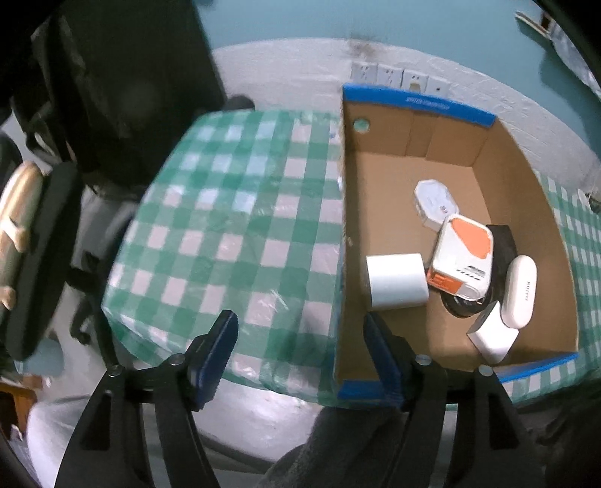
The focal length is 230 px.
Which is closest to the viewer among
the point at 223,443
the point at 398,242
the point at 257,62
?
the point at 398,242

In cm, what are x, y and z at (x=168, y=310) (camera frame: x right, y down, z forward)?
(-15.9, 7.0, 24.5)

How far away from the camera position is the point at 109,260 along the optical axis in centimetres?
77.2

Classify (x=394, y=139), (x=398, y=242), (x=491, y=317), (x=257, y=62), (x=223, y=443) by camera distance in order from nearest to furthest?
(x=491, y=317) → (x=398, y=242) → (x=394, y=139) → (x=223, y=443) → (x=257, y=62)

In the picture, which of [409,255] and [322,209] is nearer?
[409,255]

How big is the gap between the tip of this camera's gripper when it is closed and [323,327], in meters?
0.108

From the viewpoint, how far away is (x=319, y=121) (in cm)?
34.5

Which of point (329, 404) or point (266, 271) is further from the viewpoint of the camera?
point (266, 271)

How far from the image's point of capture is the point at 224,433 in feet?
1.667

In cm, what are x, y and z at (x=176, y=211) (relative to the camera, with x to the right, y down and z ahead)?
(-18.2, -6.3, 30.8)

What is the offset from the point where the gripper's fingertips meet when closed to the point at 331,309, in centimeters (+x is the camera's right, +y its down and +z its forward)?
(3.6, 2.5, 10.7)

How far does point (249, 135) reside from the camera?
1.149 ft

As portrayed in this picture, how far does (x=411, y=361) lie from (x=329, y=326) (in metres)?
0.158

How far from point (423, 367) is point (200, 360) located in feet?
0.268

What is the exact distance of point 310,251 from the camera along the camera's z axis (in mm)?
271

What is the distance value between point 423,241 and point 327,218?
123 millimetres

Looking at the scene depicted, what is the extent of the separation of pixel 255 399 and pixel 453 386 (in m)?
0.636

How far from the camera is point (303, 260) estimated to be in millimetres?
266

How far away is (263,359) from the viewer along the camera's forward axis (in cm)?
21.3

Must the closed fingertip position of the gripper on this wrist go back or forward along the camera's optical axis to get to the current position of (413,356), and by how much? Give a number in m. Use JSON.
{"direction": "back", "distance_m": 0.054}

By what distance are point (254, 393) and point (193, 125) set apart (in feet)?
2.236

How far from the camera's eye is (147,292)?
0.257m

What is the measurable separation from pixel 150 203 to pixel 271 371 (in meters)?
0.307

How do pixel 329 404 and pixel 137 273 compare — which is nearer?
pixel 329 404

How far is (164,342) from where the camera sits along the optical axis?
0.733 feet

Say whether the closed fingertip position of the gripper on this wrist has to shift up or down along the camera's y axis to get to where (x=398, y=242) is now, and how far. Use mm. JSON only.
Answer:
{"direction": "up", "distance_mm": 47}

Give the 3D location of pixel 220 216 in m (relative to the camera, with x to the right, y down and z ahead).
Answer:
(-0.107, -0.050, 0.302)
